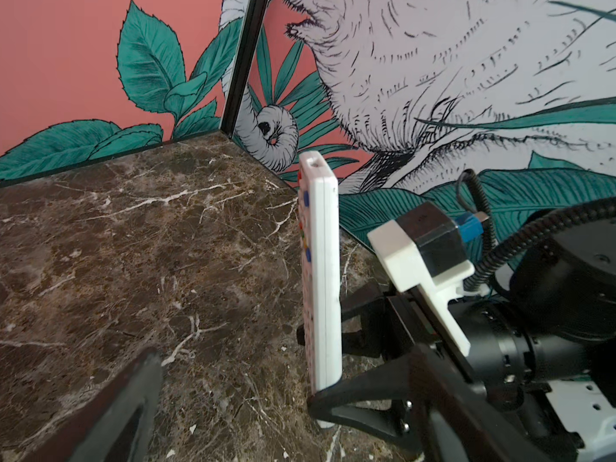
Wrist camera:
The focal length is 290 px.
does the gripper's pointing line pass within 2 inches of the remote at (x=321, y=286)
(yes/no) Yes
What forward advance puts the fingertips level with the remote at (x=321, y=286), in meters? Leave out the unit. 0.059
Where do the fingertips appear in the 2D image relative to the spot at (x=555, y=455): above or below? Above
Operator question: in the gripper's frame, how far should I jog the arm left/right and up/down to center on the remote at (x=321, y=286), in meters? right: 0.023; down: 0.025
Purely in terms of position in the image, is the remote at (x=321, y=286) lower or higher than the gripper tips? Higher
